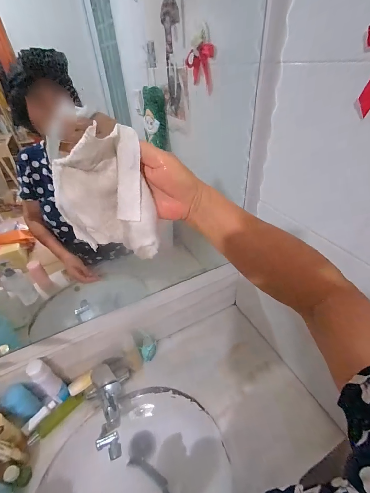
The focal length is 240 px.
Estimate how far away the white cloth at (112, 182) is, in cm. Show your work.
Edges: (117, 123), (151, 258)
Actual span: about 17.0 cm
Span in the image = sqrt((151 - 117)^2 + (258 - 123)^2) = 139 px
Depth = focal length * actual span / span in the image = 240 * 17.0 / 139 = 29.4 cm
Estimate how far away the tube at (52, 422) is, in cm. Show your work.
Edges: (28, 444), (83, 393)
Actual span: about 18.4 cm
Span in the image = sqrt((83 - 28)^2 + (444 - 393)^2) = 75 px
Depth = focal length * actual span / span in the image = 240 * 18.4 / 75 = 58.9 cm
